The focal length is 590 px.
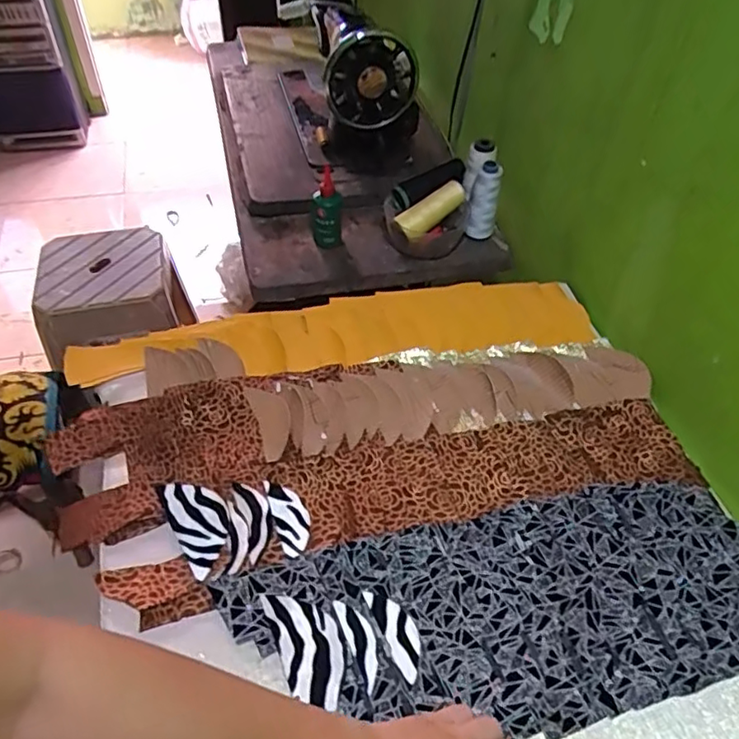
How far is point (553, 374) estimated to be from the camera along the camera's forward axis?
2.291ft

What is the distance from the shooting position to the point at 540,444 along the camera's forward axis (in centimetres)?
64.2

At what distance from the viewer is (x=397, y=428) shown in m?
0.65

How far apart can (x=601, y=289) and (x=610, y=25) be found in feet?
1.02

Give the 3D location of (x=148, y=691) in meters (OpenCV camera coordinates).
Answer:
(-0.107, 0.155, 0.286)

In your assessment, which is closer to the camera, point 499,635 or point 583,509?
point 499,635

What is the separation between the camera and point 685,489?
0.61 meters

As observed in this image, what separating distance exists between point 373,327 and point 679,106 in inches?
16.43

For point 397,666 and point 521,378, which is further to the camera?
point 521,378

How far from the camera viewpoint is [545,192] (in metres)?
0.91

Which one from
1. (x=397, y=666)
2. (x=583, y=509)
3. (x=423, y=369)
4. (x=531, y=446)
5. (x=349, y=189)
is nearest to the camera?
(x=397, y=666)

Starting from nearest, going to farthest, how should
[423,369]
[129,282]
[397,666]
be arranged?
[397,666] → [423,369] → [129,282]

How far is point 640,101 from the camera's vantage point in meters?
0.66

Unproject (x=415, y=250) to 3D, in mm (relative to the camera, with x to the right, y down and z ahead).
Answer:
(67, -174, 865)

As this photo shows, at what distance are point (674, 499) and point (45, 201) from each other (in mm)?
2439

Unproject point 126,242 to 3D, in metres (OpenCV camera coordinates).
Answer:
(-0.588, -0.306, 1.437)

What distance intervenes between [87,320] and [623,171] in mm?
1091

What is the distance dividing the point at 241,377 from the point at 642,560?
452 mm

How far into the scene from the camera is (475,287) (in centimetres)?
79.7

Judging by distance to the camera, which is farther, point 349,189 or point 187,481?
point 349,189

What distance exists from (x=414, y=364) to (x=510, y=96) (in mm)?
518

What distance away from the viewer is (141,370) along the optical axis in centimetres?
69.6

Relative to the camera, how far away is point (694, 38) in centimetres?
57.6
